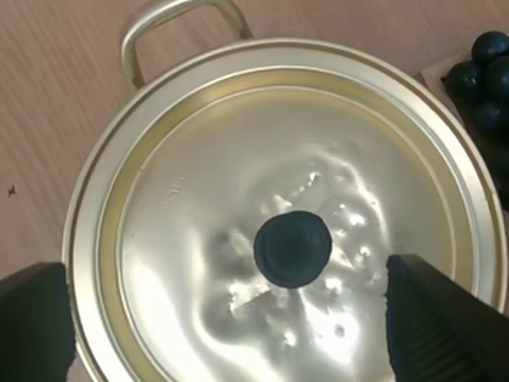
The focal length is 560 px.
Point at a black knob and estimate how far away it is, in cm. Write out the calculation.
Pixel: (293, 243)
Edges: (265, 275), (321, 219)
Apparent size = sqrt((321 - 265)**2 + (275 - 219)**2) = 79 px
True size ~ 2.7 cm
Depth = focal length * true size / apparent size = 560 * 2.7 / 79 = 19.1 cm
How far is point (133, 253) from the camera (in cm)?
21.6
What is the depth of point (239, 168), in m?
0.223
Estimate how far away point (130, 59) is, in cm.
21.7
